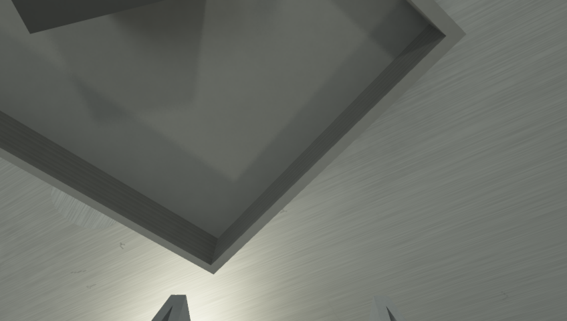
Q: State the distance between the gripper fingertips and the spot at x=231, y=114. Give it in mm. Number only.
A: 61
Q: Suppose you drive the end effector forward by 57mm. Would you still come up short of the spot at x=530, y=135? Return a boolean.
A: false
Q: What lateral offset separates the spot at x=530, y=135 from the gripper's fingertips, in mm? Number only. Count left as positive.
A: -81
Q: How far away along the pointing direction is the spot at x=346, y=105 from the gripper fingertips, in mm? Number only.
A: 35
Q: how far is the spot at x=346, y=105 off the gripper centerline, left or right, in mm? Number only. Count left as positive.
A: -20
